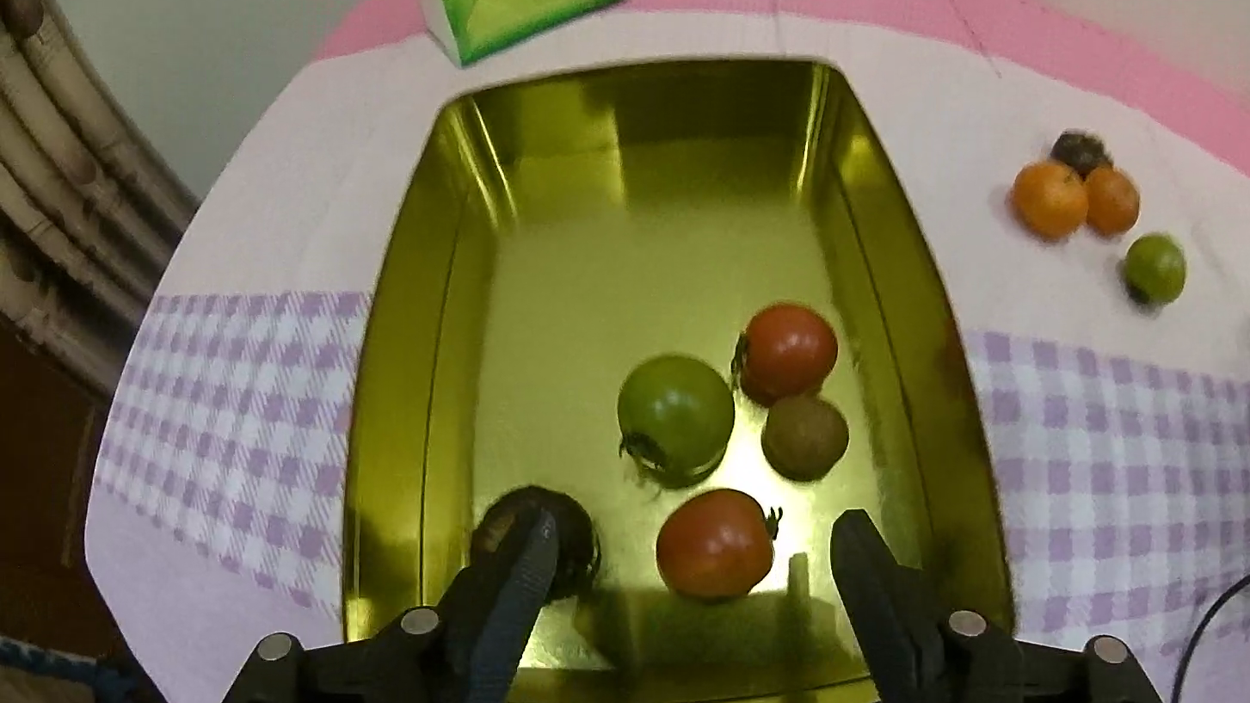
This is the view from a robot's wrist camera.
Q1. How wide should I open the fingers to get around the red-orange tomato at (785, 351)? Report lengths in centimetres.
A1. About 3.6 centimetres

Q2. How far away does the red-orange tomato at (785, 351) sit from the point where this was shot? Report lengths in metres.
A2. About 0.164 metres

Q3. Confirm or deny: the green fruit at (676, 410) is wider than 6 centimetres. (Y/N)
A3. N

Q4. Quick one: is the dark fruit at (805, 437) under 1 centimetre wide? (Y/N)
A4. N

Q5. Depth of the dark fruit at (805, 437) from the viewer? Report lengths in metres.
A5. About 0.159 metres

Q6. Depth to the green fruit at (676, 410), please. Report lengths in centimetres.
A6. About 14.8 centimetres

